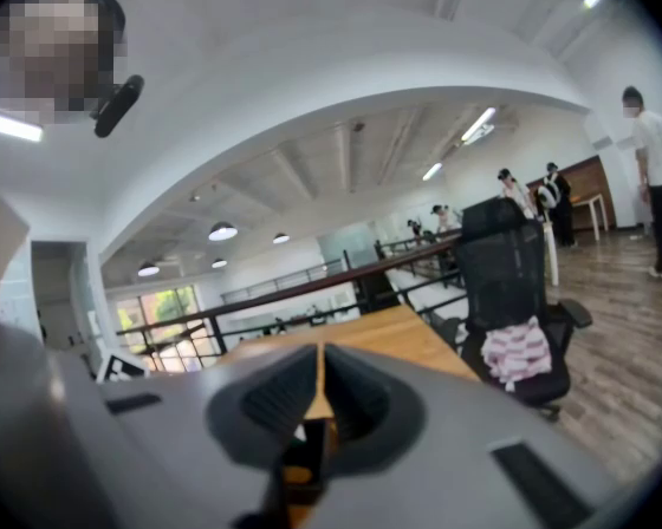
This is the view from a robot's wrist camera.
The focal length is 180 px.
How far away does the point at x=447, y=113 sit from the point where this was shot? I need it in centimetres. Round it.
281 centimetres
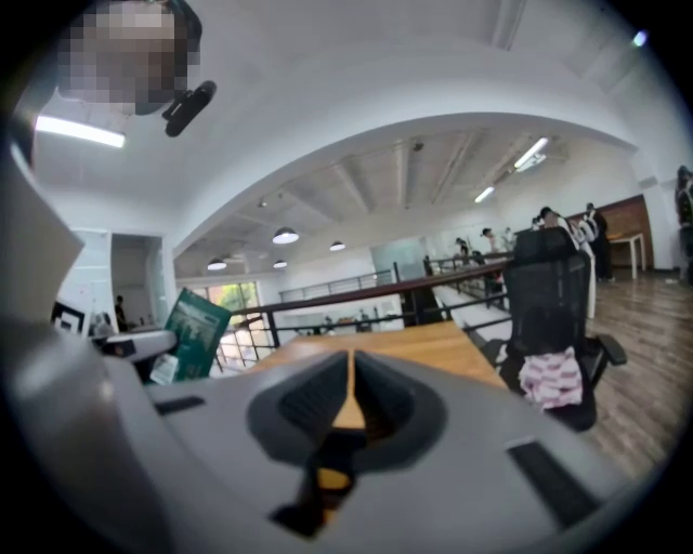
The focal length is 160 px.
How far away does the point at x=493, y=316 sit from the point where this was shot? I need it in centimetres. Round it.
196 centimetres
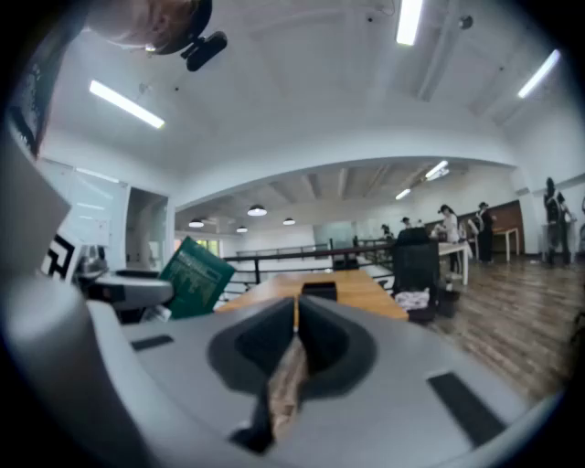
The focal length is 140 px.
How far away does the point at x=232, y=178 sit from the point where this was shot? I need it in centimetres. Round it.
213 centimetres
